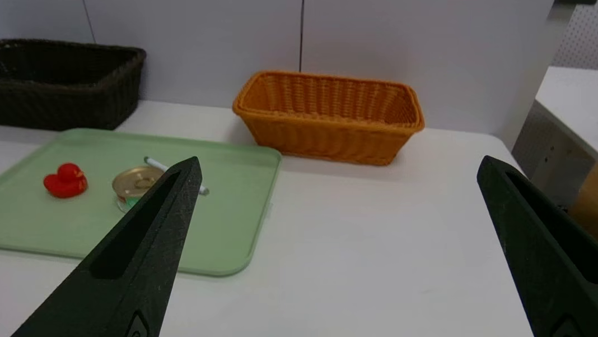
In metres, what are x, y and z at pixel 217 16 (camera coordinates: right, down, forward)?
(-0.146, -0.272, 0.666)

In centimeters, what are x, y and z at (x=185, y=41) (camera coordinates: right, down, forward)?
(-21.4, -23.9, 69.9)

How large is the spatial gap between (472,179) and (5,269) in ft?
2.061

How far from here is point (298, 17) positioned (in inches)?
25.51

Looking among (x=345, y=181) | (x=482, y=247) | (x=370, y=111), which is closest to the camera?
(x=482, y=247)

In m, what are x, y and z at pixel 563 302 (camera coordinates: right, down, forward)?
(0.055, 0.028, 0.072)

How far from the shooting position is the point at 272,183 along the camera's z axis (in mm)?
534

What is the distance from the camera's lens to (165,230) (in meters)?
0.089

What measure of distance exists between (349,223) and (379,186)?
10.3 cm

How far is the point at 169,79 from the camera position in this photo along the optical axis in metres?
0.748

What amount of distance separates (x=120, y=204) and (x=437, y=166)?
1.593ft

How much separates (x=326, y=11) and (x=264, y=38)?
123 mm

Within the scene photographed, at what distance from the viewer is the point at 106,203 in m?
0.484

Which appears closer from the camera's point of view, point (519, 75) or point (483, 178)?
point (483, 178)

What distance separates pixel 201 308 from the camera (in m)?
0.359

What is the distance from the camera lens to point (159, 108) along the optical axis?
0.746 m

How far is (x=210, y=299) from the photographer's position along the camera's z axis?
36.7cm

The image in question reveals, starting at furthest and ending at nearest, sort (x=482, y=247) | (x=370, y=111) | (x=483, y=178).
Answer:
(x=370, y=111) > (x=482, y=247) > (x=483, y=178)

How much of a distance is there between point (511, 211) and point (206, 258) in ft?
1.207

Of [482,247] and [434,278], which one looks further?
[482,247]

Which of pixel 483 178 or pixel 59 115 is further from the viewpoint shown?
pixel 59 115

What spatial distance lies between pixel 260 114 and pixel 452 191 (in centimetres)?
31.2

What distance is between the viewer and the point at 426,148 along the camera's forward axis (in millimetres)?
653
